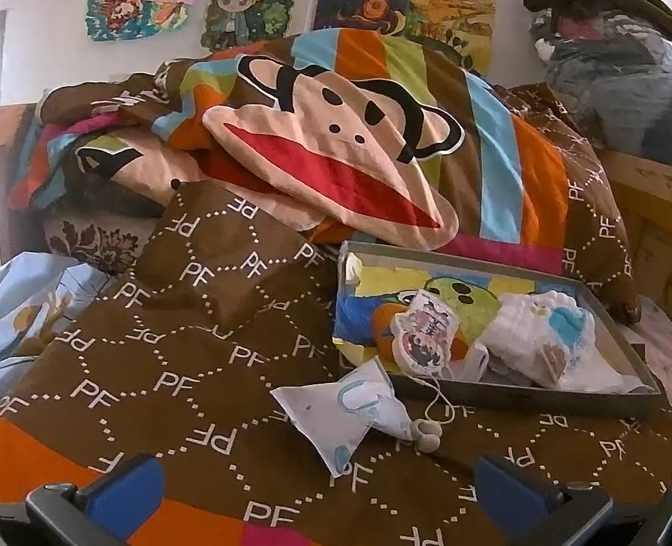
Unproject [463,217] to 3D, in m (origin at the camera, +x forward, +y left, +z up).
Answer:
(0.640, -0.172, 0.078)

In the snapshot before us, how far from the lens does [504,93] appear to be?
39.18 inches

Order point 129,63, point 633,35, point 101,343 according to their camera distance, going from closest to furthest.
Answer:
point 101,343
point 633,35
point 129,63

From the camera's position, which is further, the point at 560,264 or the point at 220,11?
the point at 220,11

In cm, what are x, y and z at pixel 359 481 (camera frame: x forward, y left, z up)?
(31.6, -1.8, -14.5)

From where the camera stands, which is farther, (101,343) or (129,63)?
(129,63)

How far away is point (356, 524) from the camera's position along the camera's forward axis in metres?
0.28

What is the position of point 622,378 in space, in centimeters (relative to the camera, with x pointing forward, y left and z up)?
(46.4, -32.3, -10.7)

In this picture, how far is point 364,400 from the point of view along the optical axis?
34.2cm

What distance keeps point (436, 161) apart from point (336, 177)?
14.8 centimetres

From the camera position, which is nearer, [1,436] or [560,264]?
[1,436]

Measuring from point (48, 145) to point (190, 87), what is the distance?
0.21m

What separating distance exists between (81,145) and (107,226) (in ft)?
0.38

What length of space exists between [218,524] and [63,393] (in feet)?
0.52

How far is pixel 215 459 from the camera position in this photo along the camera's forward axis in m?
0.30

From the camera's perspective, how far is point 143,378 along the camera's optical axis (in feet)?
1.22

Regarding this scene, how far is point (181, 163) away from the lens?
0.58 metres

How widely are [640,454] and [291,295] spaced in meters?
0.41

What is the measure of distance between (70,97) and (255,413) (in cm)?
54.1

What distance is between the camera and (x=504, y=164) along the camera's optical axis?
668 millimetres

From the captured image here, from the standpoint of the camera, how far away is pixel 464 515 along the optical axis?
0.29 meters

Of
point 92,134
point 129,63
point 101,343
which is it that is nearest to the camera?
point 101,343

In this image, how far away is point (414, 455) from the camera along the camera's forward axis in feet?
1.15
